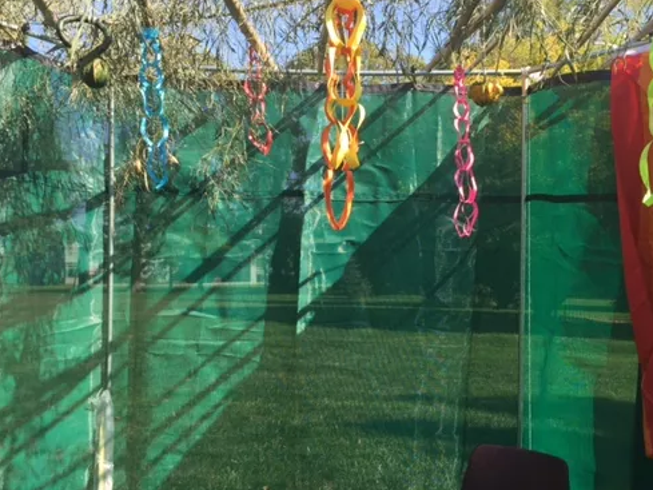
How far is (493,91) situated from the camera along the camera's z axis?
2.81 meters

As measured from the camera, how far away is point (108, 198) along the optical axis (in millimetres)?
2978

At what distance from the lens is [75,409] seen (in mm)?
2867

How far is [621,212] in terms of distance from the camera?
259cm

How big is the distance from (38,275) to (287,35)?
122cm

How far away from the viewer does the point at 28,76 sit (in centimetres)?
270

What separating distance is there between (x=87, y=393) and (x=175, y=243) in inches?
26.0

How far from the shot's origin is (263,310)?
3.00 metres

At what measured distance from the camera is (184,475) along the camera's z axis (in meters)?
2.99

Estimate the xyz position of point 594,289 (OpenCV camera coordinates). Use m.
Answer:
(0.97, 0.16, 2.74)

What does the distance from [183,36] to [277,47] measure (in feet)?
1.08

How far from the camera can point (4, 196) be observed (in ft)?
8.57

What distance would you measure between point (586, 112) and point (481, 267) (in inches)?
27.5

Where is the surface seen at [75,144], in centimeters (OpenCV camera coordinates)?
(-94, -37, 289)

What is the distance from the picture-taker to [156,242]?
299 cm

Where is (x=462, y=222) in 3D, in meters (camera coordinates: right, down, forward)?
(0.54, -0.09, 3.02)

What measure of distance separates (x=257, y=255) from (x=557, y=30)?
1374mm

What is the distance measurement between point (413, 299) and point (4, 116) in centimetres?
162
